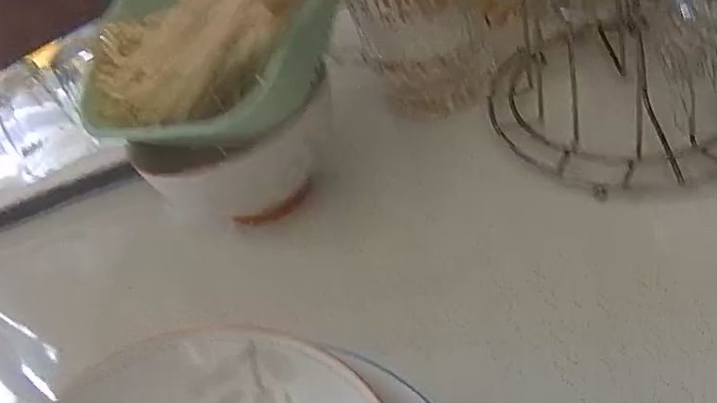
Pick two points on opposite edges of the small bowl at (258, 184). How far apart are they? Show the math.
Actual size: about 8.9 cm
Edge pixels: (164, 196), (326, 136)
Apparent size = sqrt((326 - 164)^2 + (196 - 136)^2) = 173 px
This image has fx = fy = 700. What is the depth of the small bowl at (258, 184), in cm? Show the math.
Distance = focal length * actual size / apparent size = 700 * 8.9 / 173 = 36.0 cm
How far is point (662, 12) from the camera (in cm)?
27.0
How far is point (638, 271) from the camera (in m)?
0.28
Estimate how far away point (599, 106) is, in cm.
36.2
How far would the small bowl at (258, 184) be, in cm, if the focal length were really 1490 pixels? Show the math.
Distance = focal length * actual size / apparent size = 1490 * 8.9 / 173 = 76.7 cm
